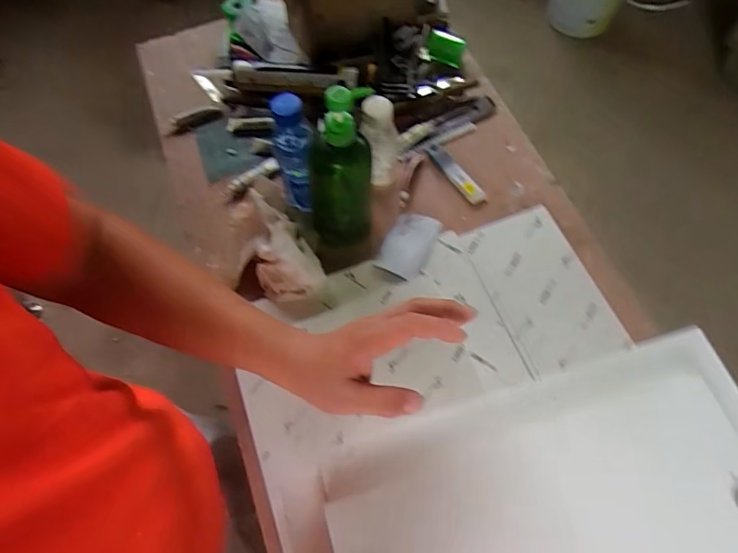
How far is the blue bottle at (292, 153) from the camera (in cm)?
68.1
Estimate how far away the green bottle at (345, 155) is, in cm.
62.9
